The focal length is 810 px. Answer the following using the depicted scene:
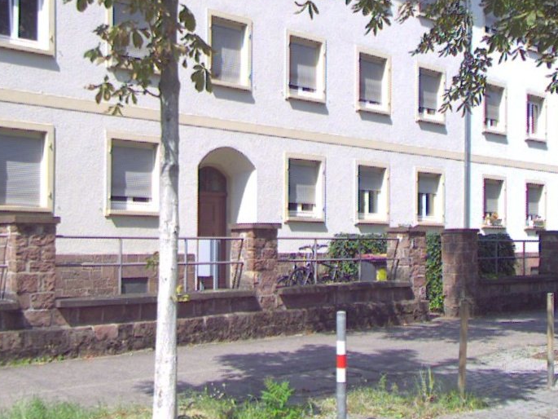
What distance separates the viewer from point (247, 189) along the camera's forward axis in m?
19.7

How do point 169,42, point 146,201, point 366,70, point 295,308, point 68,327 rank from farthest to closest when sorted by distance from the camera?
point 366,70 → point 146,201 → point 295,308 → point 68,327 → point 169,42

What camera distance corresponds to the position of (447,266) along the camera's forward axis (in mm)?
15325

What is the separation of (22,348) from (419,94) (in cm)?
1766

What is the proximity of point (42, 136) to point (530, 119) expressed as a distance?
62.8 ft

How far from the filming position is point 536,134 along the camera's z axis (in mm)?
29070

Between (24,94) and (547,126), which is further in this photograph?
(547,126)

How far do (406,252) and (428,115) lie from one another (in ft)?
36.9

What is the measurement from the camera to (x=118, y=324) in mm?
9690

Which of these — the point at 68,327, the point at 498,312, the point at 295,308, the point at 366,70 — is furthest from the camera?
the point at 366,70

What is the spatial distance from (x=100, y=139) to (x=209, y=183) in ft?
12.3

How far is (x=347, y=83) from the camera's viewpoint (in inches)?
870

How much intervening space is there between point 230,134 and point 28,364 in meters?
11.2

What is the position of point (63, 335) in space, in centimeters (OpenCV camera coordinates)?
(-249, 139, 914)

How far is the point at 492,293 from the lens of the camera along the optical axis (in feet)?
50.9

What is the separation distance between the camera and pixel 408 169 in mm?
23972

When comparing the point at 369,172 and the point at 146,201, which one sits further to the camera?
the point at 369,172

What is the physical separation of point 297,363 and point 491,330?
434cm

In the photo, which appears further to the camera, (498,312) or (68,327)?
(498,312)

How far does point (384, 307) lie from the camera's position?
1325cm

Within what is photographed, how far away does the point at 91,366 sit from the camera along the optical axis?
8.49 metres

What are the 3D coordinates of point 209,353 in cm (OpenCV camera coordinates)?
(-84, 166, 962)

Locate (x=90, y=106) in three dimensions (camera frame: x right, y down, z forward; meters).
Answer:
(-3.87, -2.04, 16.41)
